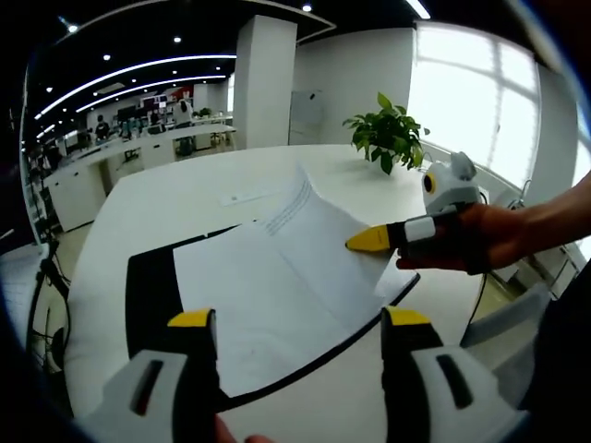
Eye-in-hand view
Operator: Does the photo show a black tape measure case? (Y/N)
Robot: N.
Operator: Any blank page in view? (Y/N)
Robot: Y.
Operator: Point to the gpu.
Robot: Can't see any gpu.
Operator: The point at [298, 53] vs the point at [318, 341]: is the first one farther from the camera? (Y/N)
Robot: Y.
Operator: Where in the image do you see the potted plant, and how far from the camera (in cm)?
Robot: [387, 138], 73 cm
